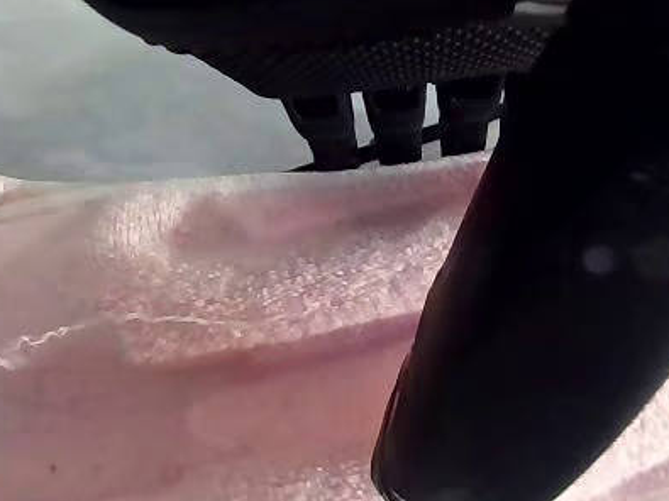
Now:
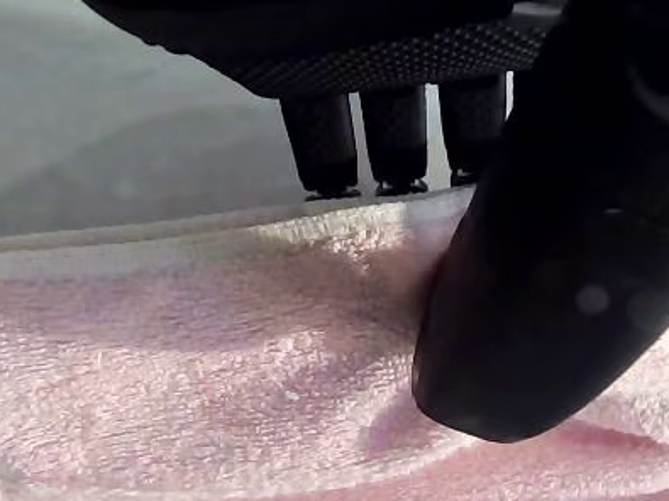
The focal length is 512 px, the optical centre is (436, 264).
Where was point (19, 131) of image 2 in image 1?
[59, 91]
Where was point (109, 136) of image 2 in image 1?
[141, 85]
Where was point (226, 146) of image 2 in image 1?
hidden
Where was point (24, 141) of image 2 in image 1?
[64, 100]
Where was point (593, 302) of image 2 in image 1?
on the gripper
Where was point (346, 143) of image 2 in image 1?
on the gripper
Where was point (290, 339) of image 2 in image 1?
hidden
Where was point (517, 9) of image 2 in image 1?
on the gripper
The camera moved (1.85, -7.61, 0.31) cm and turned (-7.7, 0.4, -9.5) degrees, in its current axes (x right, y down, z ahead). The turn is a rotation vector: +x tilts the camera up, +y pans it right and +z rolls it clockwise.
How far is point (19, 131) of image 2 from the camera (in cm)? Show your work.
Same point in image 1: (59, 91)
Lens distortion: small
Without the rotation = (59, 91) rotated by (7.7, -0.4, 9.5) degrees = (70, -57)
Disparity in y = -57 - 131 = -188 px
Pixels from centre = -57 - 264 = -321 px
Depth = (focal length * move down - pixels from centre * move ahead) / disparity = (512 * (-7.61) - (-321) * 0.31) / (-188) = (-3896.32 - (-99.51)) / (-188) = -3796.81 / (-188) = 20.2 cm
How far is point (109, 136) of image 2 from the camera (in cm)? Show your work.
Same point in image 1: (141, 85)
Lens distortion: small
Without the rotation = (141, 85) rotated by (7.7, -0.4, 9.5) degrees = (158, -48)
Disparity in y = -48 - 136 = -184 px
Pixels from centre = -48 - 264 = -312 px
Depth = (focal length * move down - pixels from centre * move ahead) / disparity = (512 * (-7.61) - (-312) * 0.31) / (-184) = (-3896.32 - (-96.72)) / (-184) = -3799.6 / (-184) = 20.6 cm
